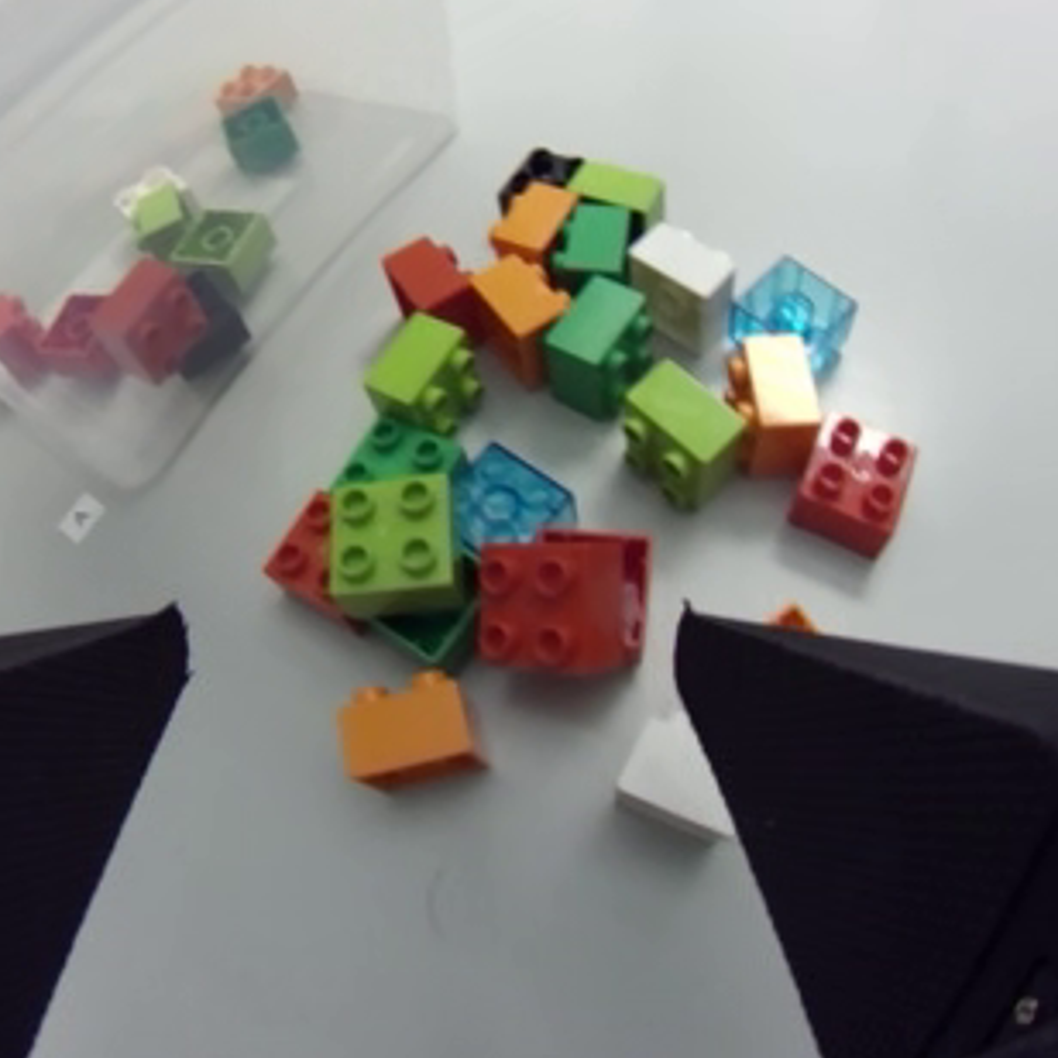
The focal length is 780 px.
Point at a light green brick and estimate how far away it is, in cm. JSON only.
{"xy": [427, 386], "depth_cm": 23.6}
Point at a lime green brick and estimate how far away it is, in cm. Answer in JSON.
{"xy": [678, 420], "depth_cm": 20.8}
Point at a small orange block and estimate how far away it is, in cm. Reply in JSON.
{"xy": [403, 729], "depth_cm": 18.0}
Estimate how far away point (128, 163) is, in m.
0.205
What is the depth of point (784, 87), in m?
0.323
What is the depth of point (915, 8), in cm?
34.5
